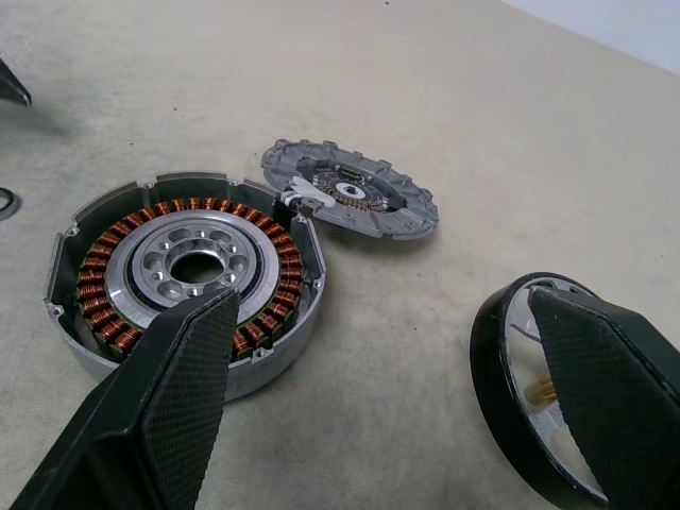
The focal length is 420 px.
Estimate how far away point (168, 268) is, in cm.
15.0
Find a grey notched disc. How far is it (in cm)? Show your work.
Position in the image: (376, 201)
Edge pixels: (263, 158), (439, 220)
Size in pixels = √((439 − 263)² + (220 − 158)²) = 187 px
True size ≈ 8.9 cm
Depth = focal length × true size / size in pixels = 420 × 8.9 / 187 = 20.0 cm
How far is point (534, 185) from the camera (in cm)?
26.9
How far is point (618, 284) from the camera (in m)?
0.22
